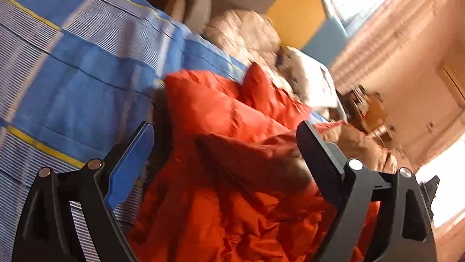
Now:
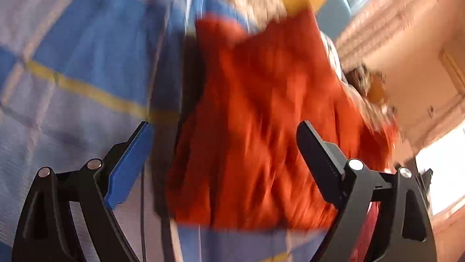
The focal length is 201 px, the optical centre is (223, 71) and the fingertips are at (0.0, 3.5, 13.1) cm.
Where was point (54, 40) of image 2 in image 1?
[32, 102]
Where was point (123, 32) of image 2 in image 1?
[94, 91]
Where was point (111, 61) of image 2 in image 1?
[81, 124]
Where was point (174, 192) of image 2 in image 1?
[138, 244]
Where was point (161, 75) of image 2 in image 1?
[129, 135]
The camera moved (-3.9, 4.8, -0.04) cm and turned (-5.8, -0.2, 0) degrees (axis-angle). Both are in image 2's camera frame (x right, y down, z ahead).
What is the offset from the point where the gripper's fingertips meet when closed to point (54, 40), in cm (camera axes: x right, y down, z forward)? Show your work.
Match in image 1: (32, 102)
Lens distortion: too large to triangulate
Estimated depth ≈ 13.7 cm
Right of the camera ≈ -15.8 cm
Down from the camera ≈ -2.9 cm
From the fingertips = (right, down, depth) - fingertips = (-15.8, -2.9, 13.7) - (0.0, 3.5, 13.1) = (-15.8, -6.4, 0.6) cm
If I closed now, would that point be between the fingertips? no
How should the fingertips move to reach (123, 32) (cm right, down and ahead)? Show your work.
Match in image 1: (94, 91)
Lens distortion: too large to triangulate
Estimated depth ≈ 19.9 cm
Right of the camera ≈ -11.0 cm
Down from the camera ≈ -4.3 cm
From the fingertips = (right, down, depth) - fingertips = (-11.0, -4.3, 19.9) - (0.0, 3.5, 13.1) = (-11.0, -7.8, 6.8) cm
If I closed now, would that point be between the fingertips? no
